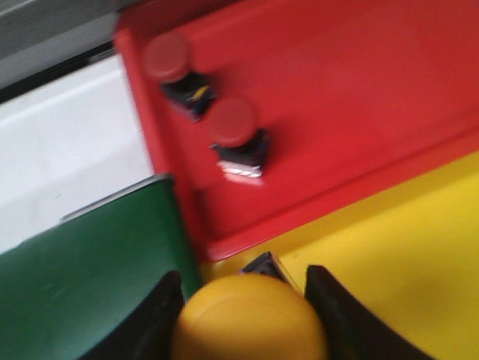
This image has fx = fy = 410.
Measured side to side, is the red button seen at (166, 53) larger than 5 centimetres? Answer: No
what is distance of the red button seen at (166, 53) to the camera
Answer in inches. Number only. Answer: 12.2
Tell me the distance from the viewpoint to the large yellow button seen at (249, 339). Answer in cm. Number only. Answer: 8.4
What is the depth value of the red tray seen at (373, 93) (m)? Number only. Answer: 0.355
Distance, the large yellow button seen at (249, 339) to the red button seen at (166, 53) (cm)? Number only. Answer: 26.8
